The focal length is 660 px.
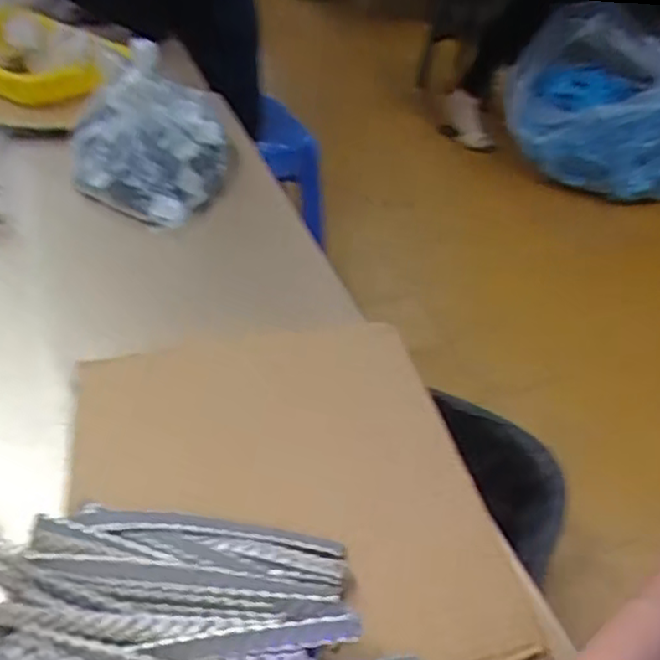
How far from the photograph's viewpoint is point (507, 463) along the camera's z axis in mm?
947

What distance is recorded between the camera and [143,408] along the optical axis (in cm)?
49.2

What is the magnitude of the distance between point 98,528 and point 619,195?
89.94 inches

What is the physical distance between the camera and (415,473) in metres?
0.467

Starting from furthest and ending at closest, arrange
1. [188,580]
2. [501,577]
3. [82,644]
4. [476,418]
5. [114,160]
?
[476,418] > [114,160] > [501,577] > [188,580] > [82,644]

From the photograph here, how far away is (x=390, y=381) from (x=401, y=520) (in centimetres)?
11.3

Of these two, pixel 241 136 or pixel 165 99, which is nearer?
pixel 165 99

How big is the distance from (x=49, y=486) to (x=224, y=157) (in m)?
0.389

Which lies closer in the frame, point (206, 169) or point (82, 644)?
point (82, 644)

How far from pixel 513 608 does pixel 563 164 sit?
7.518 ft

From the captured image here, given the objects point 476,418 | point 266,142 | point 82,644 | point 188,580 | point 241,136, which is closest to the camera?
point 82,644

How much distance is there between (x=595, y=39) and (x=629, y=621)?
2675 mm

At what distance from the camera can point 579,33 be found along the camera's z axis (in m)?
2.402

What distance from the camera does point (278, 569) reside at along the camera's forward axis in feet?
1.263

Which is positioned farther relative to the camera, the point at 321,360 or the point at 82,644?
the point at 321,360

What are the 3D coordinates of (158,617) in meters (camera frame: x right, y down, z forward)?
(-0.090, 0.151, 0.346)

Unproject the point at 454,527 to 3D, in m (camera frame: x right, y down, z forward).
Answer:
(0.082, 0.130, 0.434)

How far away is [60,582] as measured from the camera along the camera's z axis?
357 millimetres

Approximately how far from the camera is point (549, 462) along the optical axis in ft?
3.046

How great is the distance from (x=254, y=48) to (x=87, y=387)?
3.499ft

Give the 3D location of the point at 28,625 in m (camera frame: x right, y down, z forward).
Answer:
(-0.155, 0.152, 0.340)

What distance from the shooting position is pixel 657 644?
282mm

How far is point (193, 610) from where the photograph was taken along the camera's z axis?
1.159 ft
